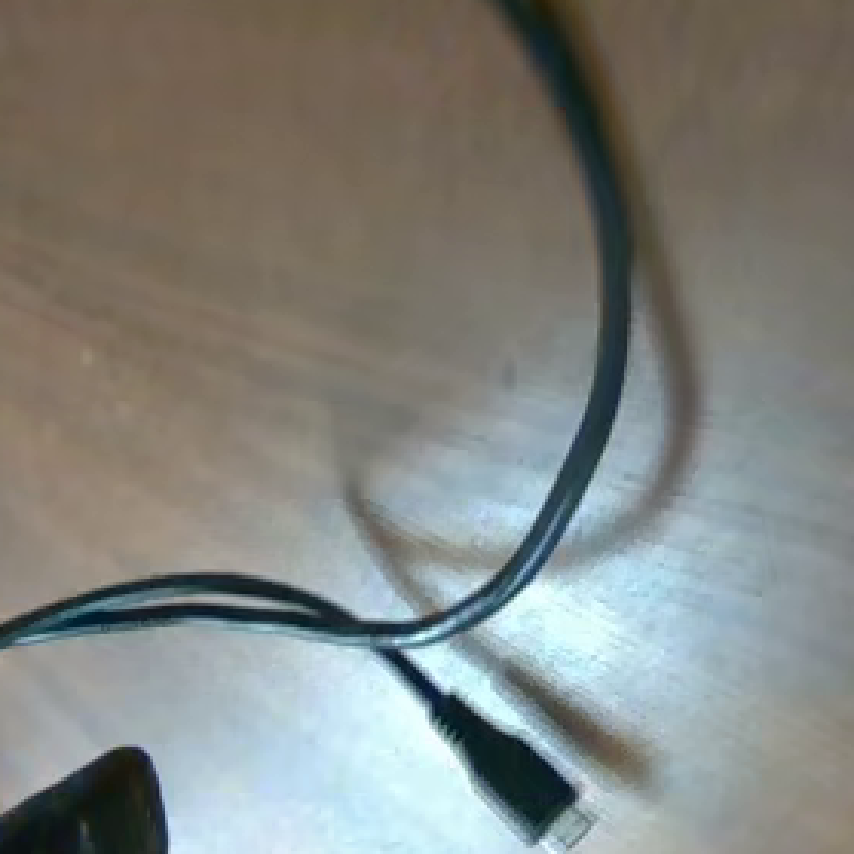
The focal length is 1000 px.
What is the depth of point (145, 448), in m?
0.321
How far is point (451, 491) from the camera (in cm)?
22.2
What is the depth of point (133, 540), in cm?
34.8
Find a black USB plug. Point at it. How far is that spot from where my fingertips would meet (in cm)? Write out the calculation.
Where the fingertips would meet: at (555, 823), depth ~ 9.5 cm
Black USB plug: at (515, 779), depth ~ 22.7 cm
Forward = object depth - fingertip depth = 22.7 - 9.5 = 13.2 cm
Right of the fingertips ~ -0.9 cm
Down from the fingertips ~ 3.9 cm
Straight-line distance = sqrt(forward**2 + right**2 + down**2) = sqrt(13.2**2 + (-0.9)**2 + 3.9**2) = 13.8 cm
